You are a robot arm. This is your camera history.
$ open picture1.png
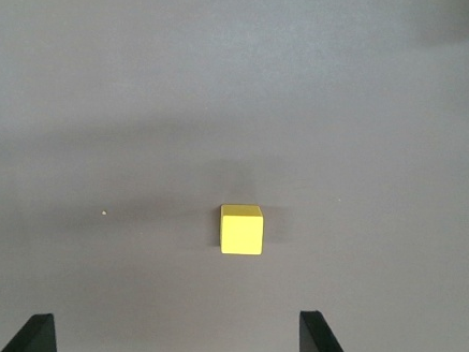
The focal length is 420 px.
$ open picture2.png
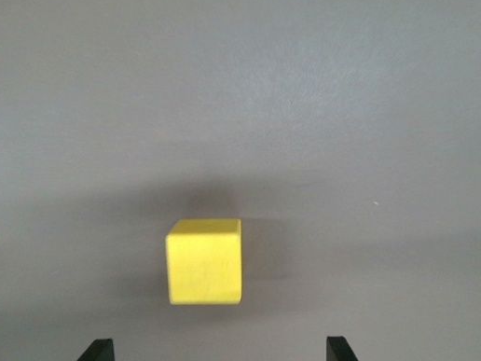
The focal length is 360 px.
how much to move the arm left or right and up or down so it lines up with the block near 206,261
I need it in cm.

1.5 cm left / 1.6 cm up.

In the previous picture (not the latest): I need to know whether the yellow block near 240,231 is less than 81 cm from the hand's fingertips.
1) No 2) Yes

2

